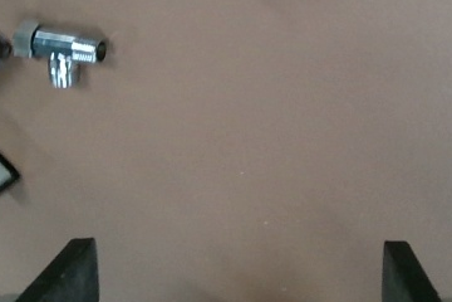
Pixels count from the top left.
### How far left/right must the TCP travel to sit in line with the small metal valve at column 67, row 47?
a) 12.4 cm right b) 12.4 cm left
b)

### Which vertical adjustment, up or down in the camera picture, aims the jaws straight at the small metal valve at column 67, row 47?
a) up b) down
a)

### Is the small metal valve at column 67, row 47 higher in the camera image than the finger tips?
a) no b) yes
b)

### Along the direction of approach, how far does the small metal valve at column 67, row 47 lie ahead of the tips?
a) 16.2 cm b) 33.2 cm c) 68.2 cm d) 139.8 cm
a)

